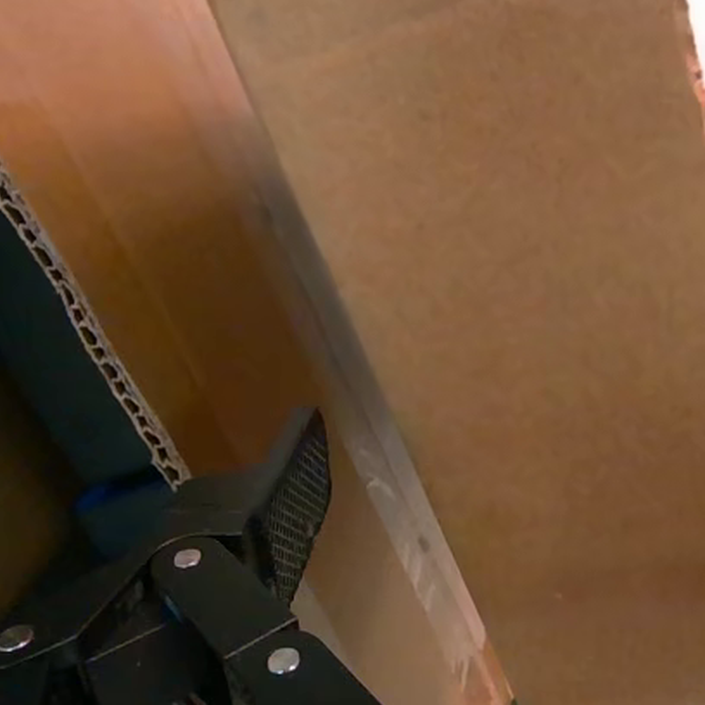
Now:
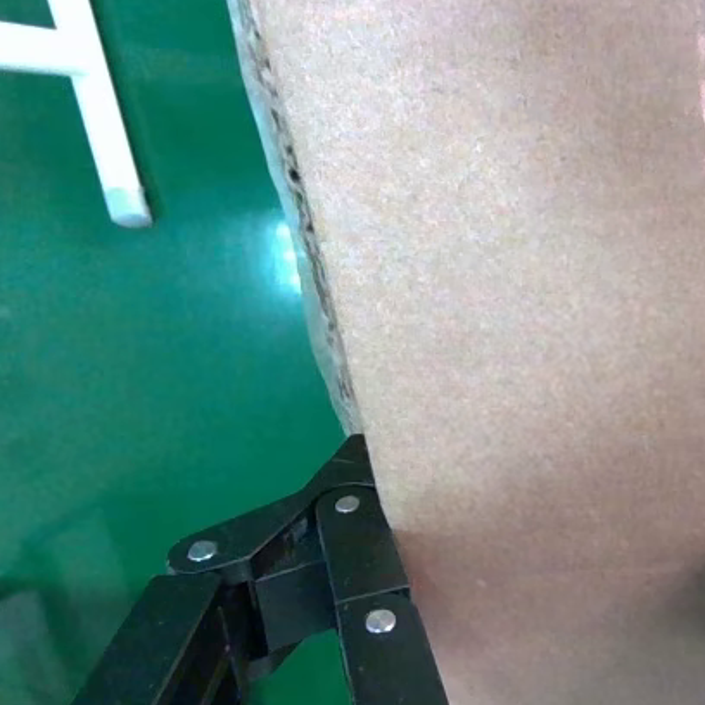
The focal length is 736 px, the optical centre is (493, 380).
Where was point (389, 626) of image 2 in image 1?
on the gripper
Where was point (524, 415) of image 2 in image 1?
moved
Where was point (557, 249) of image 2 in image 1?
moved
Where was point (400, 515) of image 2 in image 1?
moved
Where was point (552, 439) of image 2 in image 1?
moved
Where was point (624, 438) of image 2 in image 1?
moved
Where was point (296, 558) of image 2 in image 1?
on the gripper
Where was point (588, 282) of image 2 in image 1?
moved
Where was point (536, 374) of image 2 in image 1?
moved
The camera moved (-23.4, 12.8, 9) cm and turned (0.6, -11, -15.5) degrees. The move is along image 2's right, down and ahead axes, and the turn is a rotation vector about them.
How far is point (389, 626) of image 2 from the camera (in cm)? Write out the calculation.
In image 1: it moves with the camera, so can't triangulate
Depth ≈ 9.5 cm
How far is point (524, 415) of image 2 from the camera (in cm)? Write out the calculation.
In image 1: it moved, so can't triangulate
Depth ≈ 11.0 cm
